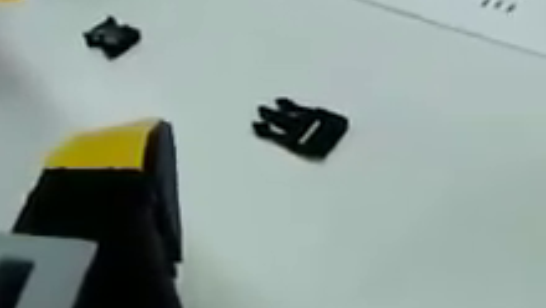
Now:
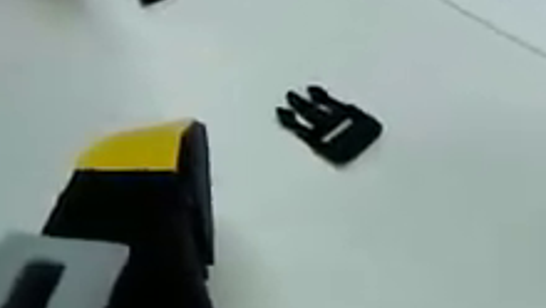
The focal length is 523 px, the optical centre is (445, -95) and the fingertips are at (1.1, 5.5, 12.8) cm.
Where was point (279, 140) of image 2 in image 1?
[256, 148]
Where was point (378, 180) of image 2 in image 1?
[351, 171]
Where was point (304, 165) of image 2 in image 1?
[281, 166]
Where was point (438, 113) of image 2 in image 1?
[400, 105]
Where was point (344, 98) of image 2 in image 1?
[309, 103]
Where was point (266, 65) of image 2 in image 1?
[231, 88]
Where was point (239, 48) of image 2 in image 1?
[202, 79]
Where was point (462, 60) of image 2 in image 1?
[407, 54]
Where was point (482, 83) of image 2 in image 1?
[429, 70]
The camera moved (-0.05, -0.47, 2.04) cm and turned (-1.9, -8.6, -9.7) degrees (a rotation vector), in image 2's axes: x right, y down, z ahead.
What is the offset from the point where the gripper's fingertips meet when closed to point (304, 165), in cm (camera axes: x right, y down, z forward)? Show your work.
Match in image 1: (281, 166)
Lens distortion: large, but it mostly cancels out here
Without the rotation = (281, 166) rotated by (1.9, 8.6, 9.7) degrees = (328, 112)
Disparity in y = 112 - 165 = -53 px
Pixels from centre = 112 - (-95) = 207 px
Depth = (focal length · move down - pixels from centre · move ahead) / disparity = (523 · (-0.47) - 207 · 2.04) / (-53) = (-245.81 - 422.28) / (-53) = -668.09 / (-53) = 12.6 cm
Right of the camera ≈ -3.8 cm
Down from the camera ≈ 7.1 cm
From the fingertips = (right, down, depth) - fingertips = (-3.8, 7.1, 12.6) - (1.1, 5.5, 12.8) = (-4.9, 1.6, -0.2) cm
Would closing now pinch that exact spot? maybe
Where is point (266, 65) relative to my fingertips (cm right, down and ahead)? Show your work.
Match in image 1: (231, 88)
Lens distortion: too large to triangulate
Estimated depth ≈ 17.6 cm
Right of the camera ≈ -6.5 cm
Down from the camera ≈ 5.8 cm
From the fingertips = (right, down, depth) - fingertips = (-6.5, 5.8, 17.6) - (1.1, 5.5, 12.8) = (-7.6, 0.3, 4.8) cm
Would closing now pinch that exact spot? no
